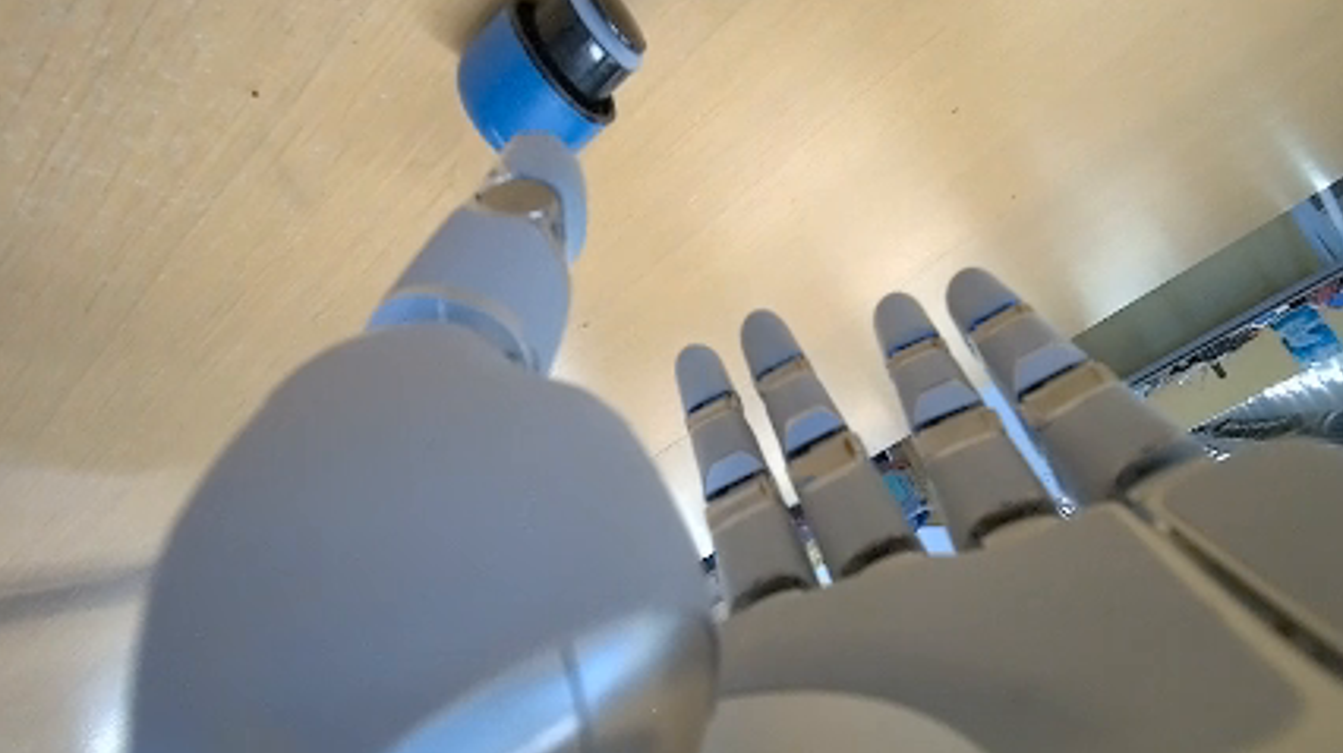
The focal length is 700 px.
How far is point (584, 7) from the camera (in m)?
0.199
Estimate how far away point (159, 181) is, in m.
0.219
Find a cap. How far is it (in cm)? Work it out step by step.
Position in the image: (534, 61)
Endpoints: (477, 122), (557, 66)
Apparent span = sqrt((557 - 477)^2 + (122 - 66)^2) = 98 px
Physical span ≈ 3.0 cm
Depth = focal length * physical span / apparent span = 700 * 3.0 / 98 = 21.4 cm
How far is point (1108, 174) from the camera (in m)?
0.602
